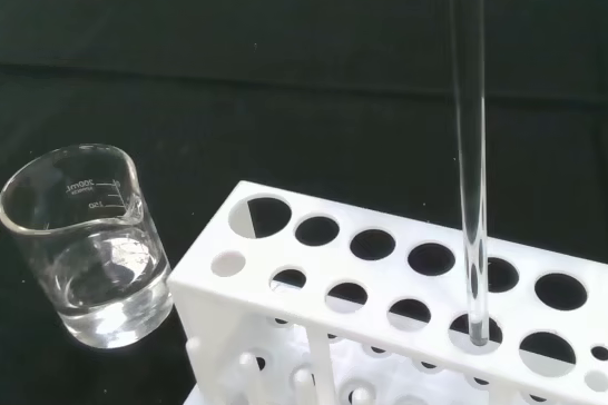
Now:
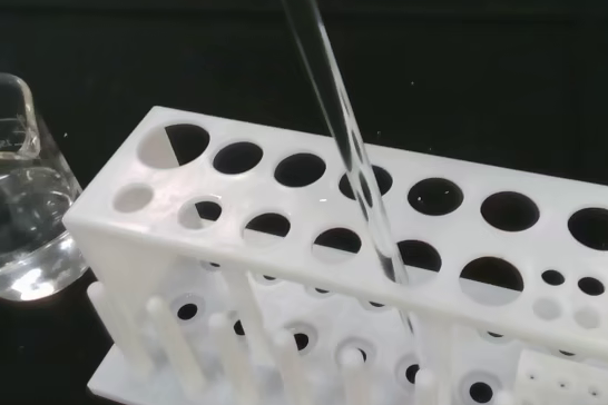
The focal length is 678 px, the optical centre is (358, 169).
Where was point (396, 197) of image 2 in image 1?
[459, 274]
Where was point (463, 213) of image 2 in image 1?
[520, 291]
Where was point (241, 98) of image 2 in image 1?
[296, 166]
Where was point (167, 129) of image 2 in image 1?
[250, 201]
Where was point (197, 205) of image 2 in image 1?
[283, 272]
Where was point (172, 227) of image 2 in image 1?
[264, 291]
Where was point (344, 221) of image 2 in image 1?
[415, 293]
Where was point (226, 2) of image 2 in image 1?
[281, 75]
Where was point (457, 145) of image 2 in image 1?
[496, 219]
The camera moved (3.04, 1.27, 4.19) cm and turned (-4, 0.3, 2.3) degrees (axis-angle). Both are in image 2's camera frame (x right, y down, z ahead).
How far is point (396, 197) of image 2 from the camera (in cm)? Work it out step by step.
Same point in image 1: (459, 274)
Lens distortion: small
With the camera's turn undone = (459, 274) rotated by (4, -0.3, -2.3) degrees = (458, 222)
Shift in x = 458 − 396 = 62 px
Pixels from centre = 458 − 358 = 100 px
Depth = (focal length × move right − pixels from centre × move ahead) / shift = (678 × 3.04 − 100 × 4.19) / 62 = (2061.12 − 419) / 62 = 1642.12 / 62 = 26.5 cm
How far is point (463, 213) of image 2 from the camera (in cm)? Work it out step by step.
Same point in image 1: (520, 291)
Lens distortion: small
With the camera's turn undone = (520, 291) rotated by (4, -0.3, -2.3) degrees = (518, 236)
Shift in x = 518 − 463 = 55 px
Pixels from centre = 518 − 358 = 160 px
Depth = (focal length × move right − pixels from centre × move ahead) / shift = (678 × 3.04 − 160 × 4.19) / 55 = (2061.12 − 670.4) / 55 = 1390.72 / 55 = 25.3 cm
